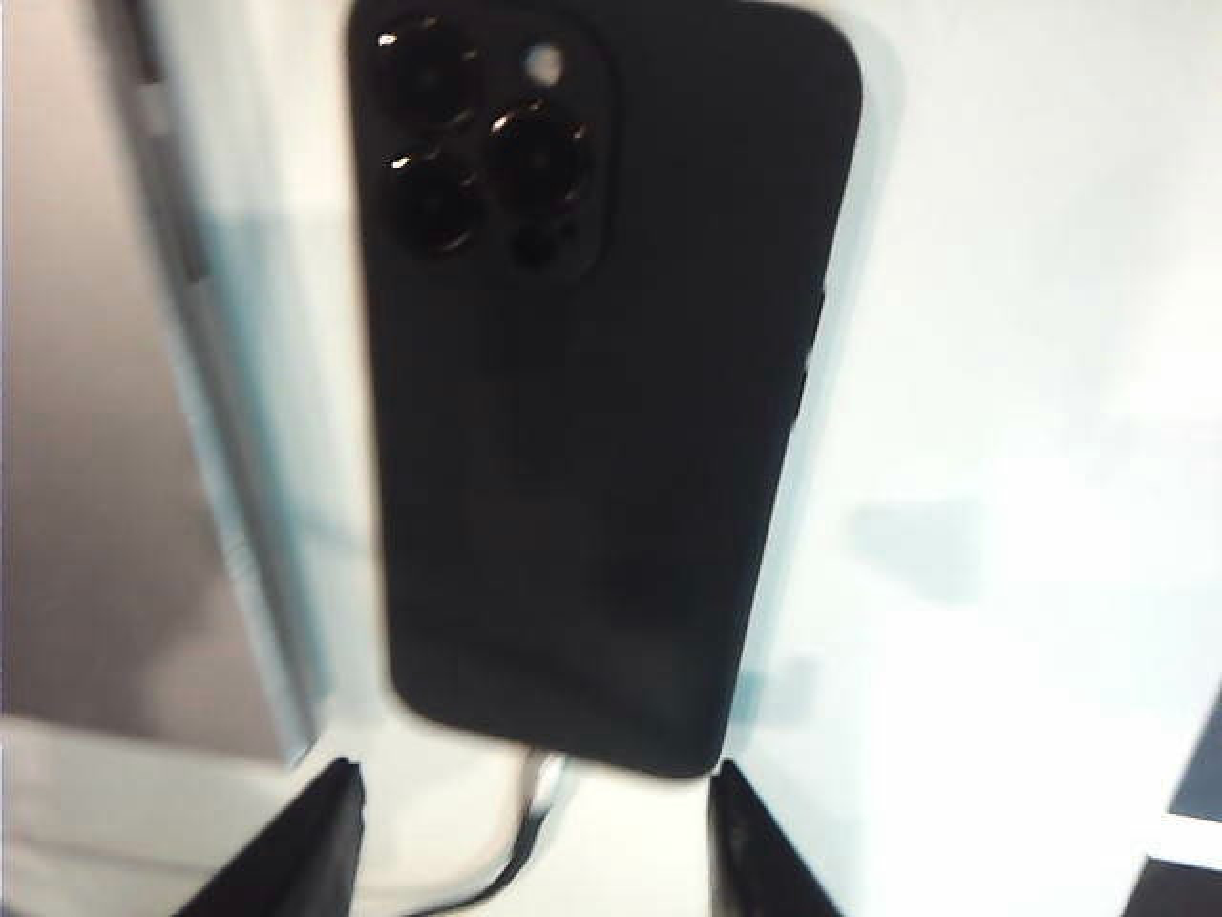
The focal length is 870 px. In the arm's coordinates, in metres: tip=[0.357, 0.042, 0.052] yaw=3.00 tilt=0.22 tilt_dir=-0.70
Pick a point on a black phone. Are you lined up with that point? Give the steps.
Black phone: at (590, 384)
Going straight down, the gripper lands at: (655, 496)
Offset right in the picture ≈ -0.011 m
Offset up in the picture ≈ 0.022 m
Picture right, in the arm's axes = (cos(yaw), sin(yaw)) = (cos(3.00), sin(3.00)) = (-0.990, 0.141)
Picture up, in the arm's axes = (-sin(yaw), cos(yaw)) = (-0.141, -0.990)
Move = offset right · picture right + offset up · picture up = -0.011 · (-0.990, 0.141) + 0.022 · (-0.141, -0.990) = (0.008, -0.023) m
Goal = tip + move = (0.357, 0.042) + (0.008, -0.023) = (0.365, 0.019) m
Length of the move = √(0.008² + (-0.023)²) = 0.024 m
Lined up (within 0.02 m)? 0.024 ≥ 0.02, so no
